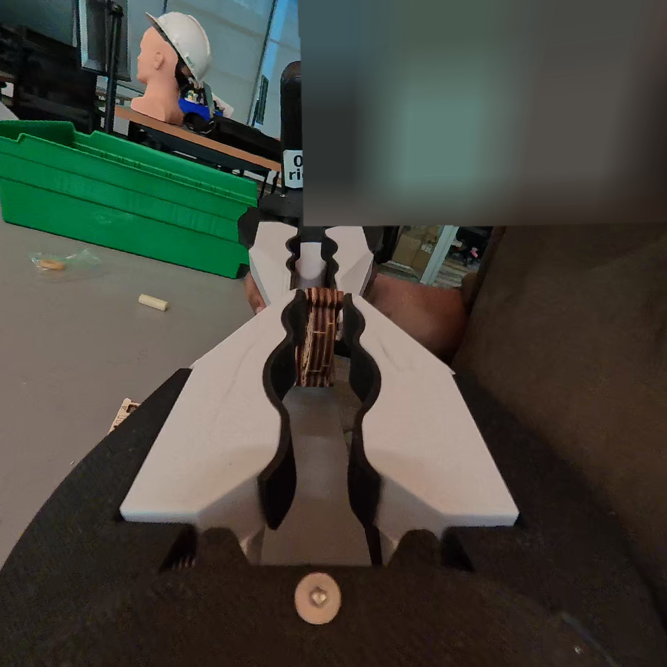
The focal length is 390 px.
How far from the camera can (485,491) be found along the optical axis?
69 millimetres

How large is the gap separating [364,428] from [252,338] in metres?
0.04

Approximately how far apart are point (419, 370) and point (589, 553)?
0.152 ft

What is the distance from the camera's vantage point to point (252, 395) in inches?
3.41

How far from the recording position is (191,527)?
2.45 inches

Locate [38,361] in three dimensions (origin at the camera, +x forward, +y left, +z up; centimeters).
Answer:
(26.1, 20.1, -1.9)

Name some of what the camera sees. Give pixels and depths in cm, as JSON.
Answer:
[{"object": "dowel", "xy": [153, 302], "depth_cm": 37.1}, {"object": "green bin", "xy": [120, 193], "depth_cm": 43.4}]

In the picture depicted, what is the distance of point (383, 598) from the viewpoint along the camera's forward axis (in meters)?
0.05

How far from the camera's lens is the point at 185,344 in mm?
339

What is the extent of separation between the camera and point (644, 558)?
153 mm

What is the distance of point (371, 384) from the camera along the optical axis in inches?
3.78

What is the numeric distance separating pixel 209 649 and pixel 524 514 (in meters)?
0.05

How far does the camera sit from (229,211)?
46.1 centimetres

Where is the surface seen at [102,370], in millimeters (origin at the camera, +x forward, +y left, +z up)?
(273, 165, -27)

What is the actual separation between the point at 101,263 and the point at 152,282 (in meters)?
0.06
